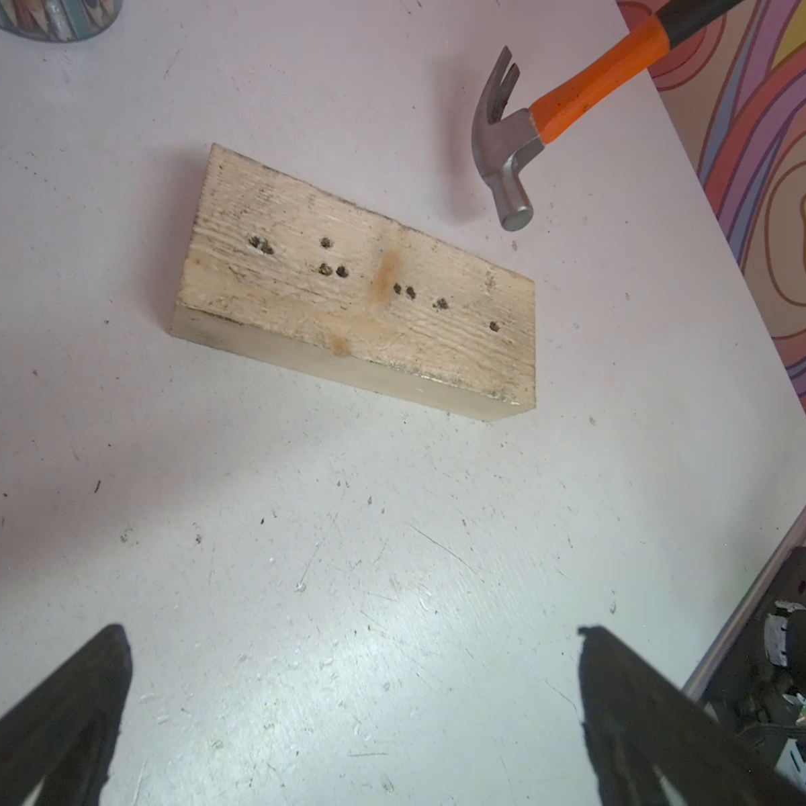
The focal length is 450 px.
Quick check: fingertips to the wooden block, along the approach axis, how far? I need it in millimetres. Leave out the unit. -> 161
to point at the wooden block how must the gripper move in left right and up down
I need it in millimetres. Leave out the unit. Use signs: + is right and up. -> 5, 29
